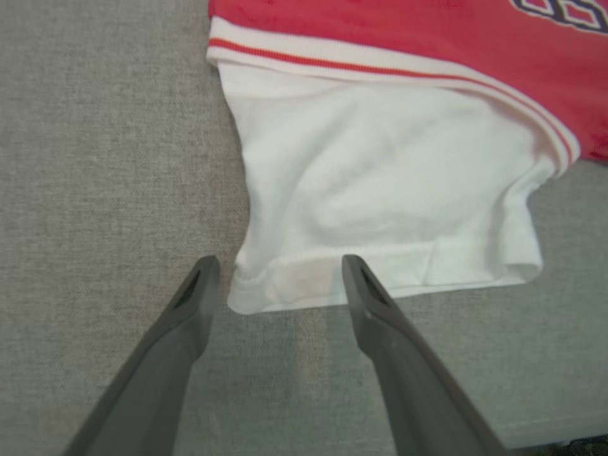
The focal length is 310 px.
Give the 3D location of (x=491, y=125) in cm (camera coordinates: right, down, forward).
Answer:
(7.2, -4.0, 12.2)

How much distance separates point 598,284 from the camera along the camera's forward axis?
141 millimetres

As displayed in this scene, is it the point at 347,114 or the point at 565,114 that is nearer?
the point at 347,114

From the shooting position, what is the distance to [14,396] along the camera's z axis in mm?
99

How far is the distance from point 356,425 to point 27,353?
122mm

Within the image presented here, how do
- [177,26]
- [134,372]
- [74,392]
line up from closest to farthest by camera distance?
[134,372] → [74,392] → [177,26]

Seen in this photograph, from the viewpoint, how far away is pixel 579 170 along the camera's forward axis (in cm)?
14.6

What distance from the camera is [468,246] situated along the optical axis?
12.3 centimetres

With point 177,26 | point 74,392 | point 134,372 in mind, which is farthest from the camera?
point 177,26

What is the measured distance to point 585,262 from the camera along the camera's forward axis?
0.461 ft

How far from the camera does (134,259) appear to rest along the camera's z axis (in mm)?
109

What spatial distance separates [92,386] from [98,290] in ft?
0.109

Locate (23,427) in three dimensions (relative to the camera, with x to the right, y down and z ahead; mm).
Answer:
(-96, 69, 99)

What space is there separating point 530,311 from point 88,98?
198 millimetres

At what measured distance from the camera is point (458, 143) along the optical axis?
119 mm

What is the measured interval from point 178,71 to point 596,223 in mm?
194

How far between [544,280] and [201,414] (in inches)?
5.84

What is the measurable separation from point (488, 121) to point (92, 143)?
151 mm

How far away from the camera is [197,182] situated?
0.115 meters

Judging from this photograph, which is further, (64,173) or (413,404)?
(64,173)

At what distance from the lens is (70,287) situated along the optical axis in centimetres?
10.4

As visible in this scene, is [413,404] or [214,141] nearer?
[413,404]

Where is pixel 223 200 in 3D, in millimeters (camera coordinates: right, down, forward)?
(-31, -10, 116)
